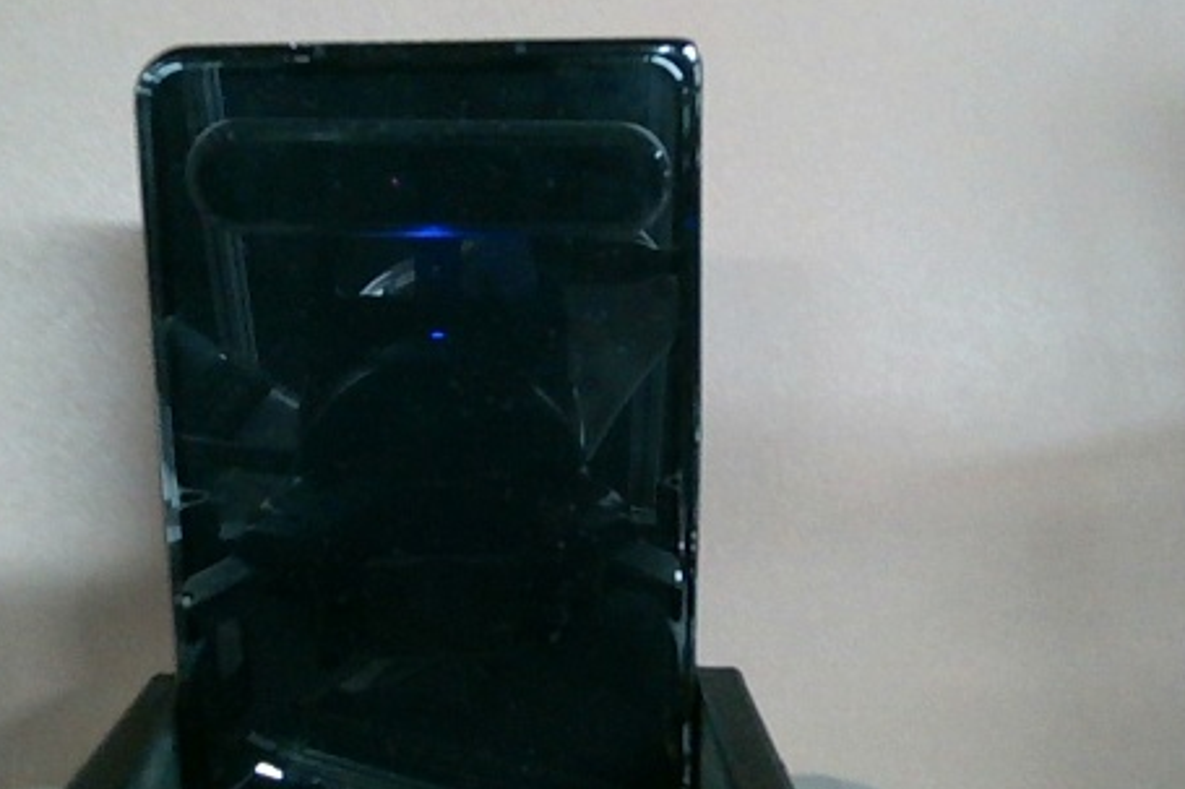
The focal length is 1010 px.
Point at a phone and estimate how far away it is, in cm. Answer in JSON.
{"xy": [420, 248], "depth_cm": 12.6}
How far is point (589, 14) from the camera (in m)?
0.231
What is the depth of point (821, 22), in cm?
25.6
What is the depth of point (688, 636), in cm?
13.5
